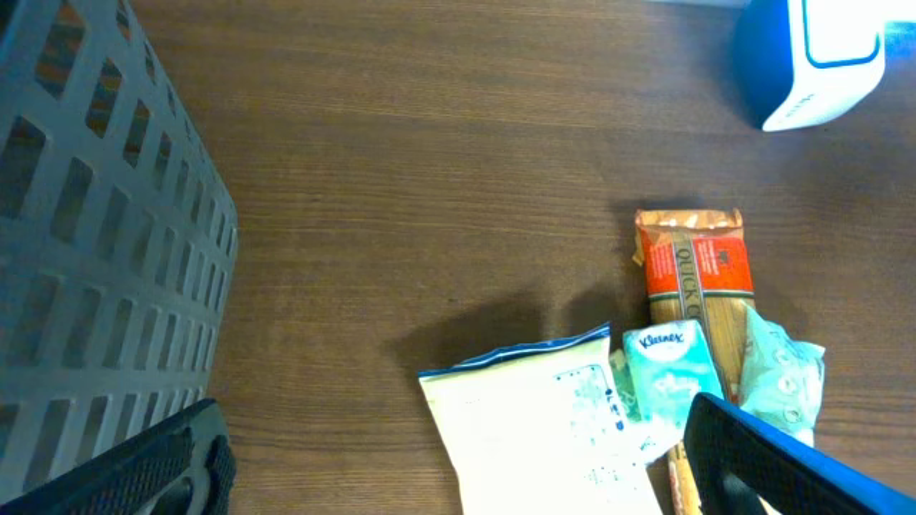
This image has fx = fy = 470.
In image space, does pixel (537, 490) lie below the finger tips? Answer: yes
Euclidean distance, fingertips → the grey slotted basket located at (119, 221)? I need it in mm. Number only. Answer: 172
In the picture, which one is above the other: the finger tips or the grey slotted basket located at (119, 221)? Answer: the grey slotted basket located at (119, 221)
